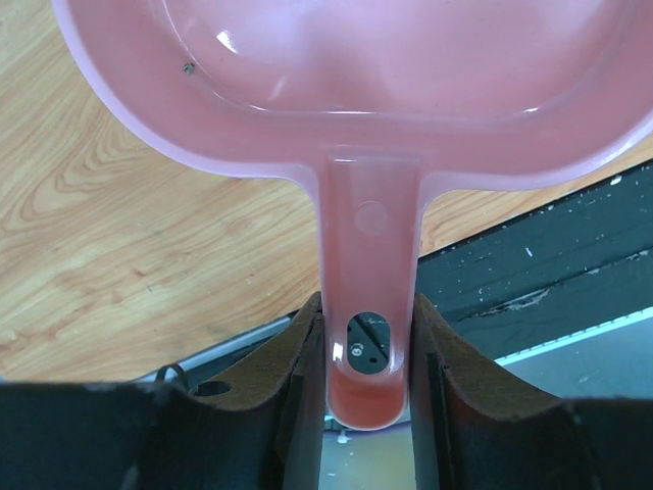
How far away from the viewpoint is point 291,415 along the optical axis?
0.233 feet

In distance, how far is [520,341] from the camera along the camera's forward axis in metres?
0.338

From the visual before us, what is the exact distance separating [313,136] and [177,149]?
3.3 cm

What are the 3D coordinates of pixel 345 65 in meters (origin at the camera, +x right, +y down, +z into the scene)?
(0.005, -0.049, 0.120)

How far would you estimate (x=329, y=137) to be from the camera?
0.380 ft

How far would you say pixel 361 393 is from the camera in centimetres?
12.8

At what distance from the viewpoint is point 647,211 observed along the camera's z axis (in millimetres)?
267

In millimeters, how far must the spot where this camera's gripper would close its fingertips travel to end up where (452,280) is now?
187

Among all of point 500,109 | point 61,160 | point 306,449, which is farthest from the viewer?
point 61,160

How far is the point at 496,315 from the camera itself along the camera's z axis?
0.327 m

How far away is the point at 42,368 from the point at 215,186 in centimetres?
27.8

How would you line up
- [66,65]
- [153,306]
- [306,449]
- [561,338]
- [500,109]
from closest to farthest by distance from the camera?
[306,449] < [500,109] < [66,65] < [561,338] < [153,306]

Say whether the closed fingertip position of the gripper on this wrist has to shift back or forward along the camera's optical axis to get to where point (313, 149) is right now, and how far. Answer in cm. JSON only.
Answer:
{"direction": "back", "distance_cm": 3.6}

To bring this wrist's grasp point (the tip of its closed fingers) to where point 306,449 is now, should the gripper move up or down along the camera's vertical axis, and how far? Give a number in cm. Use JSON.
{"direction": "down", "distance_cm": 2.3}

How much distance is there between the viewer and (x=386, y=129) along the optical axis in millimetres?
118

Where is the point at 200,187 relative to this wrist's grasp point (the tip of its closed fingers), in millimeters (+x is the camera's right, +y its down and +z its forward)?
(-98, -57, 158)

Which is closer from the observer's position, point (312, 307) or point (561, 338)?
point (312, 307)

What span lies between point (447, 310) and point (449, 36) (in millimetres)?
253

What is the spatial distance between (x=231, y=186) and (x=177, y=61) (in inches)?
7.20

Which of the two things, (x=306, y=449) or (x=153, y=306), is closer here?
(x=306, y=449)

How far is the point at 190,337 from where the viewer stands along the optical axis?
0.390 meters

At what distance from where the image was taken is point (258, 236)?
12.66 inches

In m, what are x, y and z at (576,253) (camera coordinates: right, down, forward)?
(0.175, 0.006, 0.290)

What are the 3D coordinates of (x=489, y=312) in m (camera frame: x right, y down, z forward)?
(0.124, 0.052, 0.325)

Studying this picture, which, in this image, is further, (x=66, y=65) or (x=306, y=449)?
(x=66, y=65)

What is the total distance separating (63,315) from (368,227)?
0.369 m

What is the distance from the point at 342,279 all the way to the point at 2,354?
443mm
